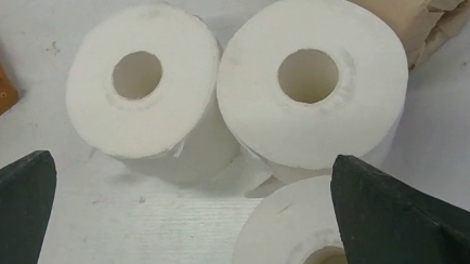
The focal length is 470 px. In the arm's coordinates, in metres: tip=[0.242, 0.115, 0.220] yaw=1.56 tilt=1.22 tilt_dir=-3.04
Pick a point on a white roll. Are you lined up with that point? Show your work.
White roll: pixel (314, 68)
Spot straight below the gripper: (260, 205)
Gap right in the picture ≈ 0.035 m
Gap up in the picture ≈ 0.083 m
Picture right, in the arm's axes = (cos(yaw), sin(yaw)) = (cos(1.56), sin(1.56)) = (0.011, 1.000)
Picture up, in the arm's axes = (-sin(yaw), cos(yaw)) = (-1.000, 0.011)
Move = gap right × picture right + gap up × picture up = 0.035 × (0.011, 1.000) + 0.083 × (-1.000, 0.011) = (-0.083, 0.036) m
Goal = tip + move = (0.242, 0.115) + (-0.083, 0.036) = (0.159, 0.151) m
Distance to move = √((-0.083)² + 0.036²) = 0.090 m
Lined up (within 0.02 m)? 0.090 ≥ 0.02, so no
